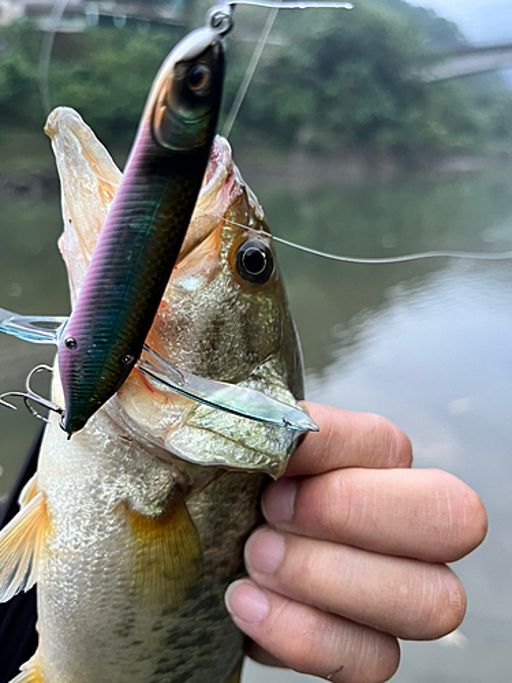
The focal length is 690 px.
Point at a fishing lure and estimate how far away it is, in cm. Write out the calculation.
Position in the image: (145, 226)
Opposite edges: (71, 430), (210, 25)
Apparent size = sqrt((210 - 71)**2 + (430 - 25)**2) = 428 px
Real size ~ 7.8 cm
Depth = focal length * real size / apparent size = 690 * 7.8 / 428 = 12.6 cm
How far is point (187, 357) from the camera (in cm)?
18.5
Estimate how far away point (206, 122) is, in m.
0.114
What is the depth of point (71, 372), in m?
0.138
